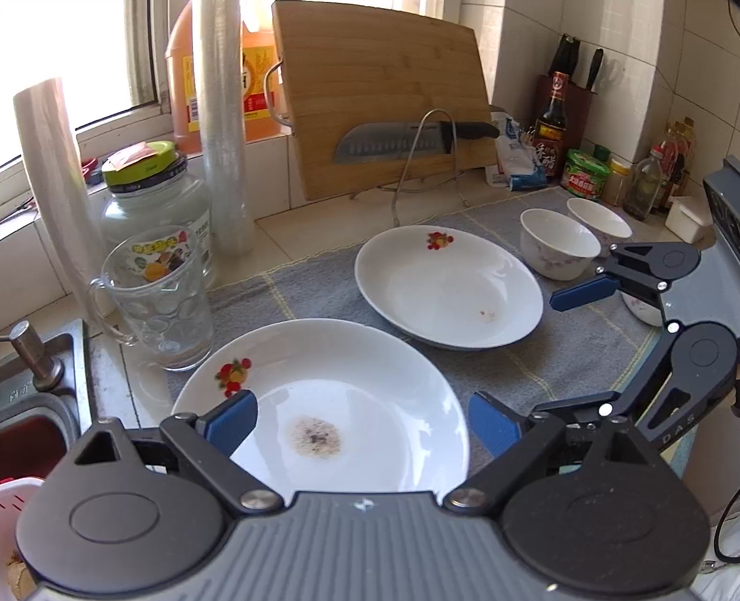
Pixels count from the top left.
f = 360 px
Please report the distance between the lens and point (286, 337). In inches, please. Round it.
From the viewpoint of this photo, point (286, 337) is 10 in away.
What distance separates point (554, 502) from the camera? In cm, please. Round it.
Point (554, 502) appears at a camera distance of 5 cm.
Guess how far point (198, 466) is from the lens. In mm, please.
From the viewpoint of this photo, point (198, 466) is 65 mm away.
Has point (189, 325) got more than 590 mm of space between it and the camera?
no
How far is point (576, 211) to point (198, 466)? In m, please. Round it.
The distance from point (576, 211) to point (198, 466) is 0.55 m.
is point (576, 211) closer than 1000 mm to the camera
yes
